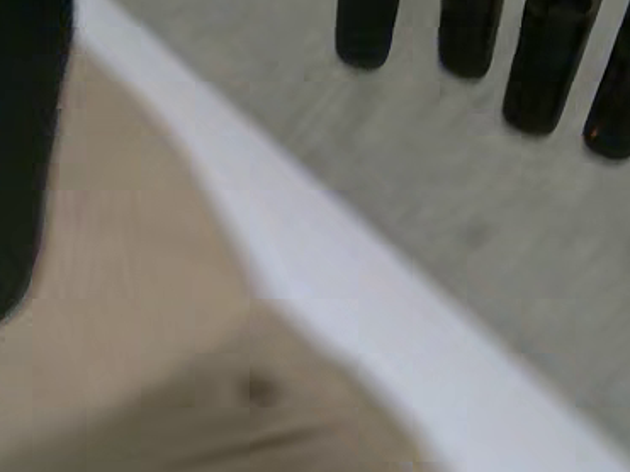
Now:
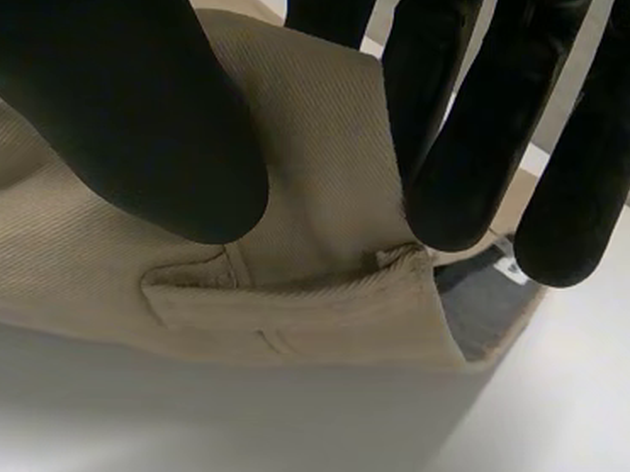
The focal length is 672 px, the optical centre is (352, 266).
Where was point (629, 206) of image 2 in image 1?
[412, 269]
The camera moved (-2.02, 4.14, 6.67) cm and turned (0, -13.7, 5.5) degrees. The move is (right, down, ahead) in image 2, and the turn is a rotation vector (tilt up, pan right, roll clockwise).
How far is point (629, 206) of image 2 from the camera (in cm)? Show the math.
Same point in image 1: (412, 269)
Lens distortion: small
Without the rotation = (412, 269) rotated by (0, 13.7, -5.5) degrees = (581, 255)
Parallax in y = 255 - 206 = 49 px
Pixels from centre = 255 - 266 = -11 px
Depth = (focal length * move down - pixels from centre * move ahead) / parallax = (672 * 4.14 - (-11) * 6.67) / 49 = (2782.08 - (-73.37)) / 49 = 2855.45 / 49 = 58.3 cm
